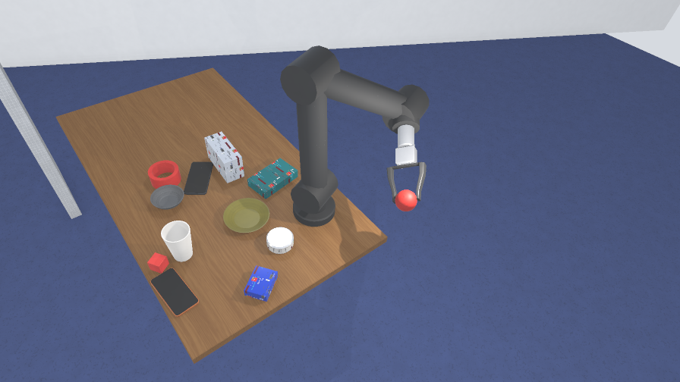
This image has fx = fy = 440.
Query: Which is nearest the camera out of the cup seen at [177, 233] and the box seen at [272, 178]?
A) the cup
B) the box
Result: A
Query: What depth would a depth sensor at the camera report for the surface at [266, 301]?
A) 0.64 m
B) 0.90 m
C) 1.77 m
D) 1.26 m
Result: D
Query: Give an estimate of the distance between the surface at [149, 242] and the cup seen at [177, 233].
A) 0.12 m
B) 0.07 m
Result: A
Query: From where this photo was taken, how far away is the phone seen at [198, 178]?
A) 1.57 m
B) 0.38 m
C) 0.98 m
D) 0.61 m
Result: A
